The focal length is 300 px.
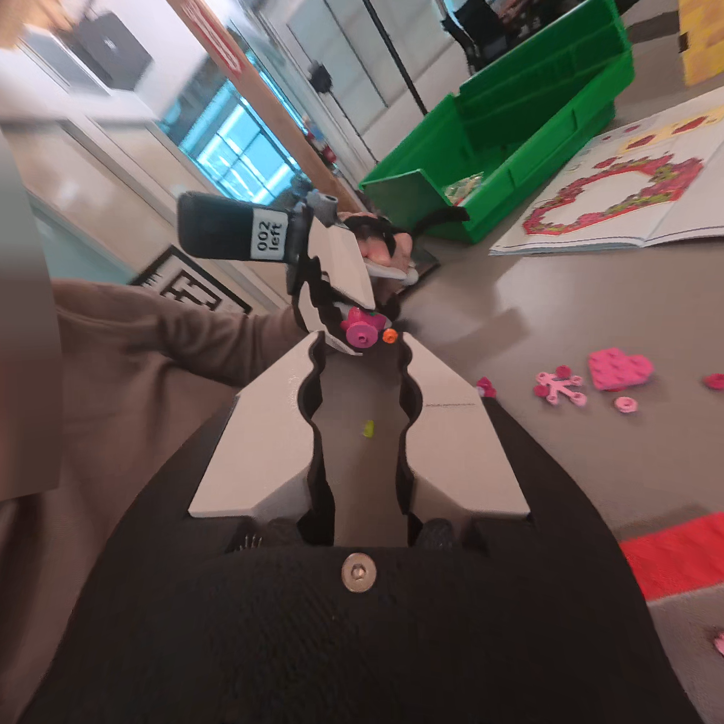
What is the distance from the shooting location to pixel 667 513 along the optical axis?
0.382 feet

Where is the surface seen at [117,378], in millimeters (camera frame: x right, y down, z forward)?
(-229, 16, 284)

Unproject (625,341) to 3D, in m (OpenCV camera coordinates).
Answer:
(0.145, -0.012, 0.168)

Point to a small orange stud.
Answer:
[390,335]

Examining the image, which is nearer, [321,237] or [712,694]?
[712,694]

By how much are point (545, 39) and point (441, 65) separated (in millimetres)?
5779

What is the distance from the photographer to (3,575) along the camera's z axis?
0.176 m

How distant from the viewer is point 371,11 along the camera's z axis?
7.548 ft

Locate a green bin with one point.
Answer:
[509,157]

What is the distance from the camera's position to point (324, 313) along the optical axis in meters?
0.185

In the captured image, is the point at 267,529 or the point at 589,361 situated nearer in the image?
the point at 267,529

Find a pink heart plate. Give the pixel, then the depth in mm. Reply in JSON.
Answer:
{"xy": [621, 368], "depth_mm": 154}

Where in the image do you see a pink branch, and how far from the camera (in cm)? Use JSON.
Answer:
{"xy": [560, 388], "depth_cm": 17.1}

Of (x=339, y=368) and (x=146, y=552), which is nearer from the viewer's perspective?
(x=146, y=552)

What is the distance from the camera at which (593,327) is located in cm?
18.5

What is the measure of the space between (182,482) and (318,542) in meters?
0.175

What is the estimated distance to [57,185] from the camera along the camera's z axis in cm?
206.0

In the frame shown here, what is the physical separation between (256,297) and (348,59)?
13.616 ft

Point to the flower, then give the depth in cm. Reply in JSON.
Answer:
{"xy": [361, 336], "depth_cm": 15.3}

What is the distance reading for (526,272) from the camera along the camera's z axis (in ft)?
0.841

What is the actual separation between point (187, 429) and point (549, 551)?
30.0 centimetres

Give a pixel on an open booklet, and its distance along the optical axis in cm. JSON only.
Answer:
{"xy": [626, 196], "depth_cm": 23.1}

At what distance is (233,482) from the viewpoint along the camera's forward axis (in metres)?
0.069
